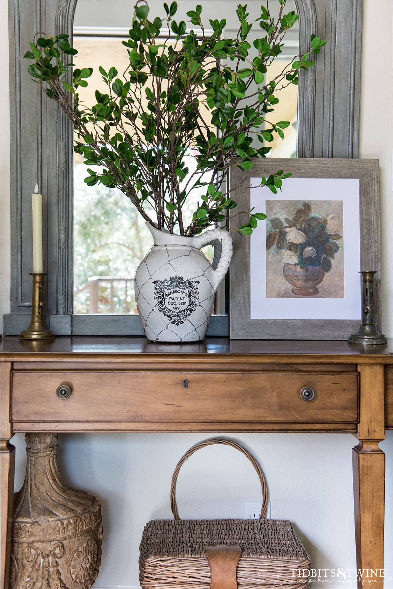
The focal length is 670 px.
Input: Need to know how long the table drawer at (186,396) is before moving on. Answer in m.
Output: Around 0.74 m.
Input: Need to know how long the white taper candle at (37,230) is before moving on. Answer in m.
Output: Around 0.22 m.
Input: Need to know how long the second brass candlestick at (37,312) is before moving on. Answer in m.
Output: Around 0.17 m.
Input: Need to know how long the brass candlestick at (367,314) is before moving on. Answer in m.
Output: Around 0.18 m.
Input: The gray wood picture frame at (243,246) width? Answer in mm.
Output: Around 416 mm.
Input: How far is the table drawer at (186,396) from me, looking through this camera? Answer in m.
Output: Around 1.46 m.
